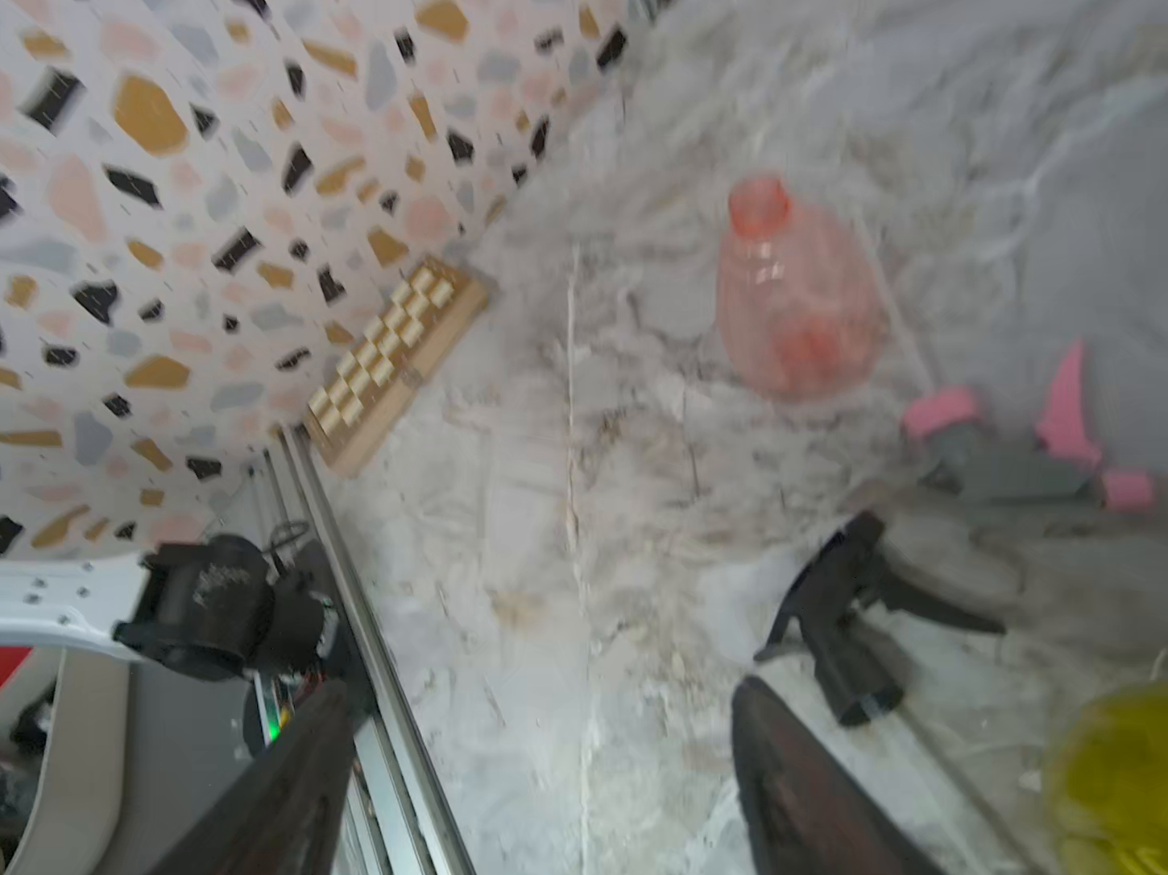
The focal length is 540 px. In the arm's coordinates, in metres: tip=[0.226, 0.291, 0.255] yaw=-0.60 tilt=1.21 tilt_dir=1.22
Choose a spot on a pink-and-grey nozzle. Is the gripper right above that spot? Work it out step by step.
Pink-and-grey nozzle: at (1017, 456)
Spot straight below the gripper: (826, 809)
Gap right in the image ≈ 0.127 m
Gap up in the image ≈ 0.123 m
Image right, in the arm's axes = (cos(yaw), sin(yaw)) = (cos(-0.60), sin(-0.60)) = (0.825, -0.565)
Image up, in the arm's axes = (-sin(yaw), cos(yaw)) = (0.565, 0.825)
Move = gap right * image right + gap up * image up = 0.127 * (0.825, -0.565) + 0.123 * (0.565, 0.825) = (0.174, 0.030) m
Goal = tip + move = (0.226, 0.291) + (0.174, 0.030) = (0.400, 0.321) m
Distance to move = sqrt(0.174^2 + 0.030^2) = 0.177 m
Lined up (within 0.02 m)? 0.177 >= 0.02, so no
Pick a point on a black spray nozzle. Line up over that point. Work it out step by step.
Black spray nozzle: at (843, 636)
Spot straight below the gripper: (826, 809)
Gap right in the image ≈ 0.030 m
Gap up in the image ≈ 0.062 m
Image right, in the arm's axes = (cos(yaw), sin(yaw)) = (cos(-0.60), sin(-0.60)) = (0.825, -0.565)
Image up, in the arm's axes = (-sin(yaw), cos(yaw)) = (0.565, 0.825)
Move = gap right * image right + gap up * image up = 0.030 * (0.825, -0.565) + 0.062 * (0.565, 0.825) = (0.060, 0.034) m
Goal = tip + move = (0.226, 0.291) + (0.060, 0.034) = (0.286, 0.325) m
Distance to move = sqrt(0.060^2 + 0.034^2) = 0.069 m
Lined up before moving (within 0.02 m)? 0.069 >= 0.02, so no
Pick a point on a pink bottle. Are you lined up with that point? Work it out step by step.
Pink bottle: at (795, 296)
Spot straight below the gripper: (826, 809)
Gap right in the image ≈ 0.063 m (as if seen from straight overhead; perspective puts the point's pixel left of the landing spot)
Gap up in the image ≈ 0.203 m
Image right, in the arm's axes = (cos(yaw), sin(yaw)) = (cos(-0.60), sin(-0.60)) = (0.825, -0.565)
Image up, in the arm's axes = (-sin(yaw), cos(yaw)) = (0.565, 0.825)
Move = gap right * image right + gap up * image up = 0.063 * (0.825, -0.565) + 0.203 * (0.565, 0.825) = (0.167, 0.132) m
Goal = tip + move = (0.226, 0.291) + (0.167, 0.132) = (0.393, 0.423) m
Distance to move = sqrt(0.167^2 + 0.132^2) = 0.213 m
Lined up (within 0.02 m)? 0.213 >= 0.02, so no
